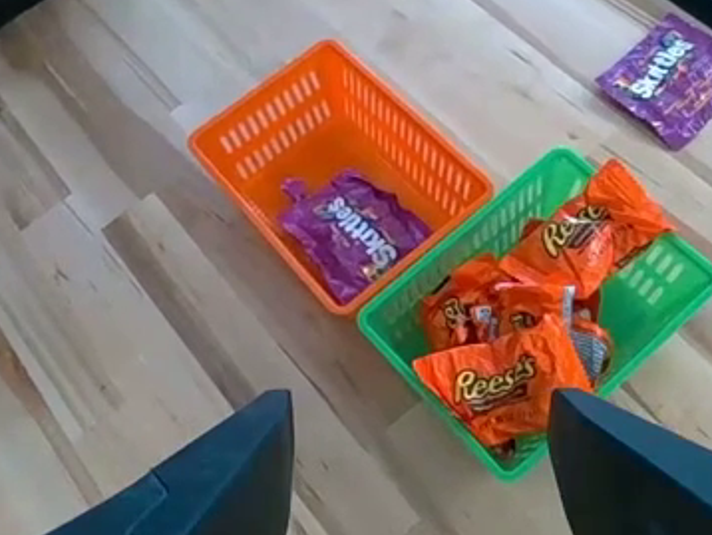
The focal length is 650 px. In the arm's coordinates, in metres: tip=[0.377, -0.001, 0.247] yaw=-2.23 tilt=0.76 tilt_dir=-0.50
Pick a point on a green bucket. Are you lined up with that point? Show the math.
Green bucket: pixel (655, 301)
Where the gripper would land if it went straight down: (467, 522)
Error right in the picture ≈ 0.112 m
Error up in the picture ≈ 0.116 m
Picture right, in the arm's axes = (cos(yaw), sin(yaw)) = (cos(-2.23), sin(-2.23)) = (-0.612, -0.790)
Picture up, in the arm's axes = (-sin(yaw), cos(yaw)) = (0.790, -0.612)
Move = error right · picture right + error up · picture up = 0.112 · (-0.612, -0.790) + 0.116 · (0.790, -0.612) = (0.023, -0.159) m
Goal = tip + move = (0.377, -0.001) + (0.023, -0.159) = (0.400, -0.160) m
Length of the move = √(0.023² + (-0.159)²) = 0.161 m
Lined up (within 0.02 m)? 0.161 ≥ 0.02, so no
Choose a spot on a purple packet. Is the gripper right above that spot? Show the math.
Purple packet: pixel (356, 227)
Where the gripper would land if it went straight down: (467, 522)
Error right in the picture ≈ -0.056 m
Error up in the picture ≈ 0.168 m
Picture right, in the arm's axes = (cos(yaw), sin(yaw)) = (cos(-2.23), sin(-2.23)) = (-0.612, -0.790)
Picture up, in the arm's axes = (-sin(yaw), cos(yaw)) = (0.790, -0.612)
Move = error right · picture right + error up · picture up = -0.056 · (-0.612, -0.790) + 0.168 · (0.790, -0.612) = (0.167, -0.059) m
Goal = tip + move = (0.377, -0.001) + (0.167, -0.059) = (0.544, -0.060) m
Length of the move = √(0.167² + (-0.059)²) = 0.177 m
Lined up (within 0.02 m)? 0.177 ≥ 0.02, so no
